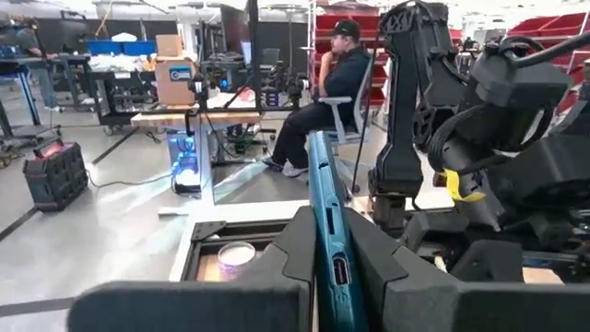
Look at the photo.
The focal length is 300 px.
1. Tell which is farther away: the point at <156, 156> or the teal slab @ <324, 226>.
point at <156, 156>
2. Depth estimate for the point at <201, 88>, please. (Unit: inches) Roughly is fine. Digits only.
67
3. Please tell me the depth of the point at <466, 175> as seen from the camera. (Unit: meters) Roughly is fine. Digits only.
0.26
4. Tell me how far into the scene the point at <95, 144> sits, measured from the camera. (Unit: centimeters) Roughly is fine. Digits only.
352
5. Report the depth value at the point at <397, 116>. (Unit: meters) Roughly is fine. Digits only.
0.51
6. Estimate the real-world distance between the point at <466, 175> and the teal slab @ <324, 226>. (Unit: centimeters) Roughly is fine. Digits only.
22
